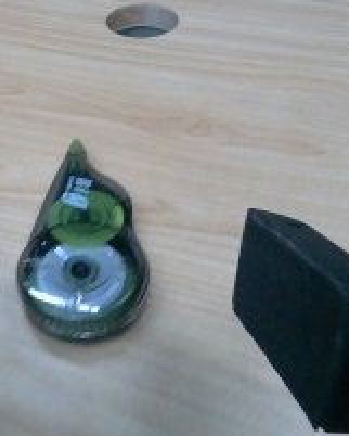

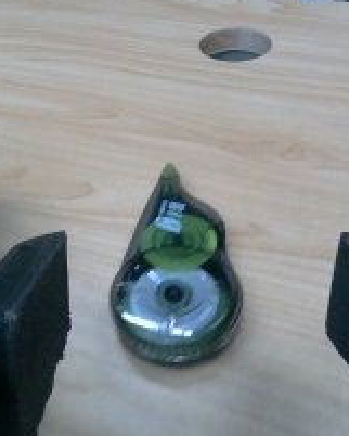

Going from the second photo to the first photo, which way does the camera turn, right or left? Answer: right
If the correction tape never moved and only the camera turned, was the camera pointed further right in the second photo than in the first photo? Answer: no
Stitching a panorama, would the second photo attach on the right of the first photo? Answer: no
